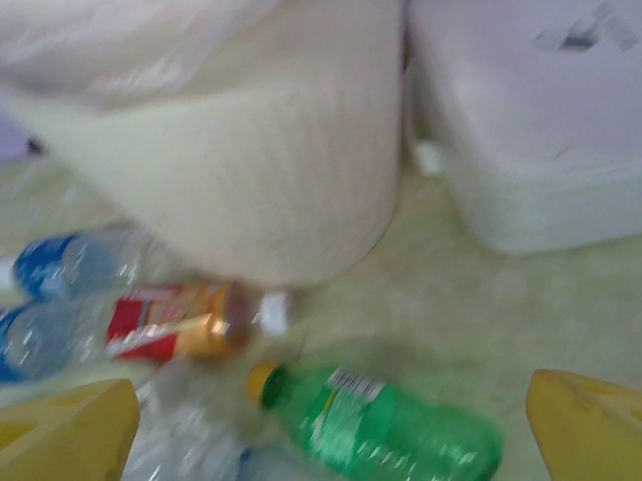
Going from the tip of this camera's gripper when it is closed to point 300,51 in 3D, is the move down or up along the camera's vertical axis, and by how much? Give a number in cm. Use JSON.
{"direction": "up", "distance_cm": 10.9}

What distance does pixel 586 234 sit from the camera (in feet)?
0.936

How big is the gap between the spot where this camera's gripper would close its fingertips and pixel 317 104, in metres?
0.129

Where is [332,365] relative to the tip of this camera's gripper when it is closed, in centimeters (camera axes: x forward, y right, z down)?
(19.8, 0.5, 5.6)

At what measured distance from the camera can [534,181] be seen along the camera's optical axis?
0.787ft

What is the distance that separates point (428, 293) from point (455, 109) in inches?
5.45

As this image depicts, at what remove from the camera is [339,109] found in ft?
0.623

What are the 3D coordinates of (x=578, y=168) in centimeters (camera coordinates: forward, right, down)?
(23.2, 15.3, -4.3)

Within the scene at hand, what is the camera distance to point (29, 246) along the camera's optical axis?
0.336 metres

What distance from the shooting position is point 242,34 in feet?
0.432

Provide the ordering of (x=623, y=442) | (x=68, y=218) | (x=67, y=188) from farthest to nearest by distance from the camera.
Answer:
(x=67, y=188)
(x=68, y=218)
(x=623, y=442)

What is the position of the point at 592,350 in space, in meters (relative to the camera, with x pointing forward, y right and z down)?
(0.261, 0.181, 0.074)

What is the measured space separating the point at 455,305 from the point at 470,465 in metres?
0.124

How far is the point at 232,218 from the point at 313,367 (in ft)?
0.449

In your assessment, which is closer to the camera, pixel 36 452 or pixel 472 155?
pixel 36 452

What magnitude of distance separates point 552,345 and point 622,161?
12.7cm

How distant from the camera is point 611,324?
267 millimetres

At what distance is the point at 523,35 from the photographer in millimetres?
303

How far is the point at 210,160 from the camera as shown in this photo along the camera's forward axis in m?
0.176

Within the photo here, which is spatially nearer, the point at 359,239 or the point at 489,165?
the point at 489,165

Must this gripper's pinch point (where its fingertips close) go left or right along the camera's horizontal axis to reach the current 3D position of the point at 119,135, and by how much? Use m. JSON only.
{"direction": "left", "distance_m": 0.082}

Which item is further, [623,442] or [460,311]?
[460,311]

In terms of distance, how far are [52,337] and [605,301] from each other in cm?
40.4

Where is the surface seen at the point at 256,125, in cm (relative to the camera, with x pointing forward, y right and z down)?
(16.7, -2.9, -4.9)

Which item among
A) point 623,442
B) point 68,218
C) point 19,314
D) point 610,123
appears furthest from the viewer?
point 68,218

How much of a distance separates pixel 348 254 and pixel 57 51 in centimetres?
22.7

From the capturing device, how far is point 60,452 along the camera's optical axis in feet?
0.228
